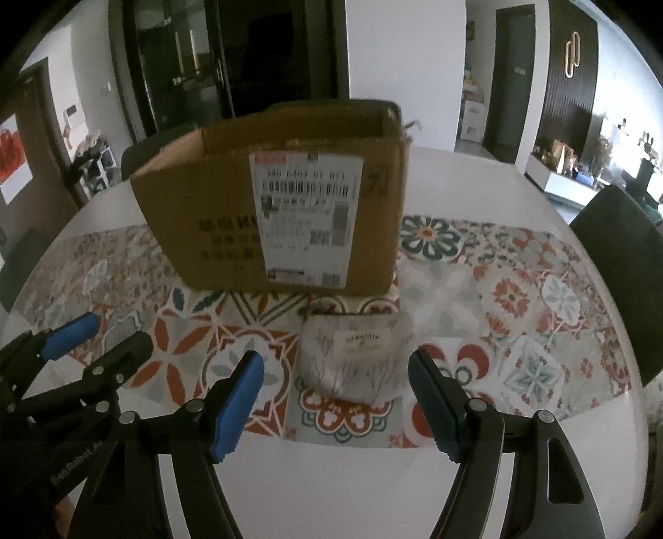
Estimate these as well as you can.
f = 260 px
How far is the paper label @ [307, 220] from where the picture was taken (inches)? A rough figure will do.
7 inches
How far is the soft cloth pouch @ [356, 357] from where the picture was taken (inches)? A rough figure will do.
8 inches
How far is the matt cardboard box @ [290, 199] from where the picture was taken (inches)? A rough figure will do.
7 inches
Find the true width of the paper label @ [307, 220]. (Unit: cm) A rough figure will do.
7 centimeters
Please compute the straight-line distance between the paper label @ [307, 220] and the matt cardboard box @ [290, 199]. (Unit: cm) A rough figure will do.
2 centimeters
